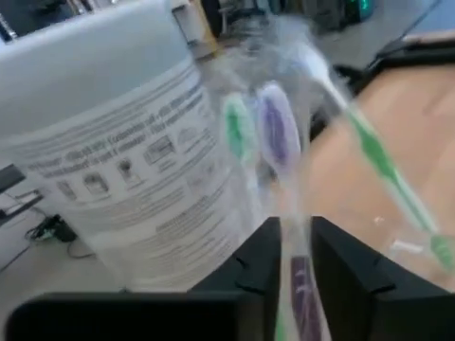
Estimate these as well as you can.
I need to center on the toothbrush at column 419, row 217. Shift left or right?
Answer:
right
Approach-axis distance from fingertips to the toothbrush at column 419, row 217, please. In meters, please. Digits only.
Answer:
0.130
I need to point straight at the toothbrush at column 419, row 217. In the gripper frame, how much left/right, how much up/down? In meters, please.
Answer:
0.117 to the right and 0.065 down
